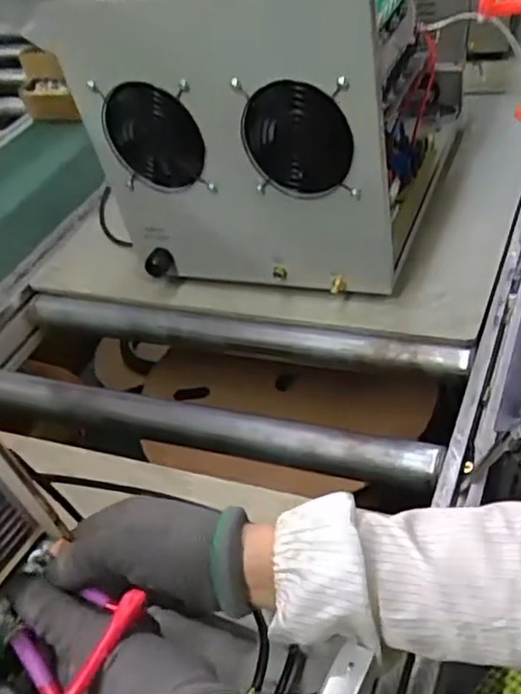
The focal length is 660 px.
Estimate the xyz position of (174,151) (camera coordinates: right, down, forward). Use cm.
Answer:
(-8.4, -19.4, 72.2)

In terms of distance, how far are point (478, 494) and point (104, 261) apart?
59.2cm

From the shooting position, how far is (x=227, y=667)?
1.477 ft

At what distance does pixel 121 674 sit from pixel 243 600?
0.275ft

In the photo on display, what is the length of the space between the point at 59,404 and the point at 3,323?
0.199m

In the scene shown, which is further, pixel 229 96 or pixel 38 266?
pixel 38 266

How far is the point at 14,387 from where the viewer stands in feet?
2.602

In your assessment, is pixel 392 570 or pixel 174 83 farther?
pixel 174 83

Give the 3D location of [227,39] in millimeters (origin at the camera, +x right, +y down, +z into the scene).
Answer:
(-24, -262, 623)

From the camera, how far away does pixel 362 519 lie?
1.230ft

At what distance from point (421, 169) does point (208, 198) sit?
0.300 metres

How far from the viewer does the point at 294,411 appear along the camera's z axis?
95.8 centimetres

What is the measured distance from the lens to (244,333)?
0.791 metres

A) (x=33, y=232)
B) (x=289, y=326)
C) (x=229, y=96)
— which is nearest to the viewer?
(x=229, y=96)

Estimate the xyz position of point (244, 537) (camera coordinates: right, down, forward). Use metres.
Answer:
(-0.009, 0.117, 0.389)

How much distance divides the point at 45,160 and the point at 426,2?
638mm

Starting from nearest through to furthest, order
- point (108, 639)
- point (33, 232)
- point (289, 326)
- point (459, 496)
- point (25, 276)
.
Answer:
point (108, 639) < point (459, 496) < point (289, 326) < point (25, 276) < point (33, 232)

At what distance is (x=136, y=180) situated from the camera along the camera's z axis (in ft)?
2.534

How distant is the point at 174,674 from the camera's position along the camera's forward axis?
34.3cm

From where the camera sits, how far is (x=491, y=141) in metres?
0.978

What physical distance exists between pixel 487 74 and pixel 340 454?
31.29 inches

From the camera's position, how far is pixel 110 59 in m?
0.679

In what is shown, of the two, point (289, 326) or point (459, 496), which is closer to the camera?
point (459, 496)
